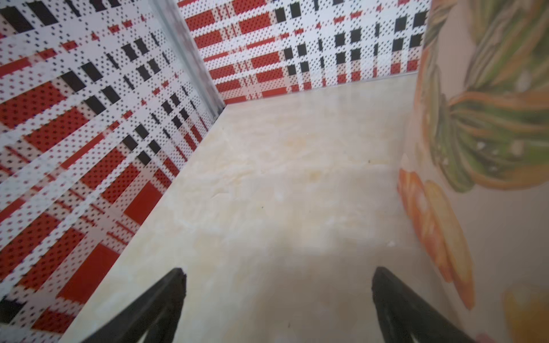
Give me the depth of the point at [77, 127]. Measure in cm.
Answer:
About 27.0 cm from the camera.
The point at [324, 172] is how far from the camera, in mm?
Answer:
It's 254 mm away.
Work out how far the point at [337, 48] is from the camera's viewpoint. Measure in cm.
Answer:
The depth is 40.7 cm.
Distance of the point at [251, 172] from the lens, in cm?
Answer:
I'd estimate 29.4 cm.
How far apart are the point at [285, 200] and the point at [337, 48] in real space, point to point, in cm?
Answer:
I'd say 34.1 cm.
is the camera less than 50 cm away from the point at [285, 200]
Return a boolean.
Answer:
true
